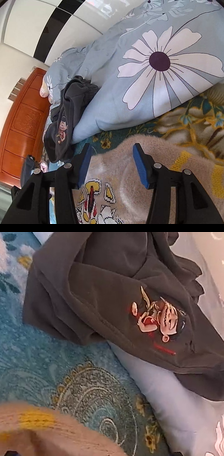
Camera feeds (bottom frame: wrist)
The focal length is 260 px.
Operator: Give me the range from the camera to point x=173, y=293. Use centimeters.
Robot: Roughly 34.8 cm.
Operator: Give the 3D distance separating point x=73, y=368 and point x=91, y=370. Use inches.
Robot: Roughly 1.3 in.
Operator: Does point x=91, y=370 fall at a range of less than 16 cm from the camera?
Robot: Nope.
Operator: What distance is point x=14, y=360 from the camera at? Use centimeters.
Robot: Roughly 22.1 cm.
